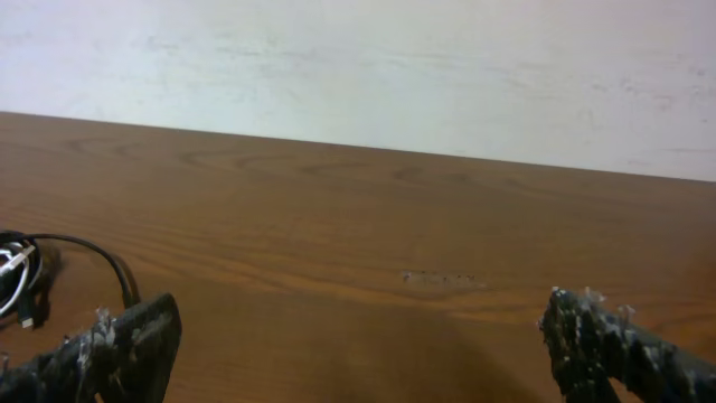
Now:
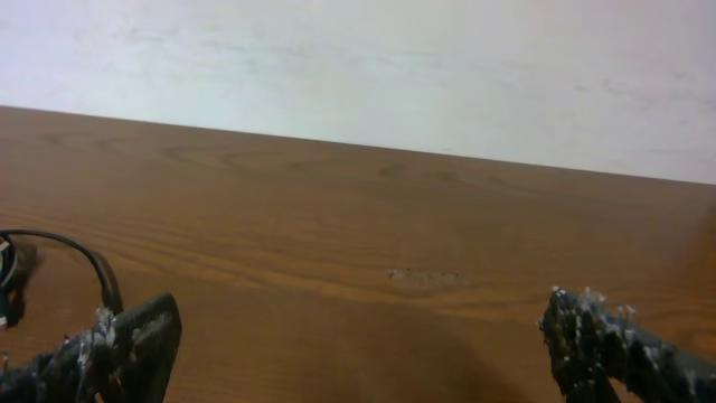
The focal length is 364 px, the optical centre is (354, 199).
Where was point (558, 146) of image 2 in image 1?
[575, 146]
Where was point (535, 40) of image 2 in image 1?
[550, 40]
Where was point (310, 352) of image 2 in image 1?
[326, 355]
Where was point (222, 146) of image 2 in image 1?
[237, 150]
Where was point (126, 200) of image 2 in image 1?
[145, 205]
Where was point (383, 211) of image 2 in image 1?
[397, 213]
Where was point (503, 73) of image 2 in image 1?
[518, 73]
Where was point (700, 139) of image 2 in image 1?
out of view
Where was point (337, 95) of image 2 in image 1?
[350, 98]
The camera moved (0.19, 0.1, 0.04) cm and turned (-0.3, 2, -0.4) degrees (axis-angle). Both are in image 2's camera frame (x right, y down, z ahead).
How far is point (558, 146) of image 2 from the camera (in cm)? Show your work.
In image 1: (575, 146)
Lens distortion: small
Without the rotation = (575, 146) rotated by (0.3, -2, 0.4) degrees = (558, 147)
Parallax in y = 147 − 146 = 1 px, too small to triangulate
Depth ≈ 57.7 cm
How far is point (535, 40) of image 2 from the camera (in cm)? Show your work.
In image 1: (550, 40)
Lens distortion: small
Without the rotation = (550, 40) rotated by (0.3, -2, 0.4) degrees = (535, 42)
Parallax in y = 42 − 40 = 2 px, too small to triangulate
Depth ≈ 50.4 cm
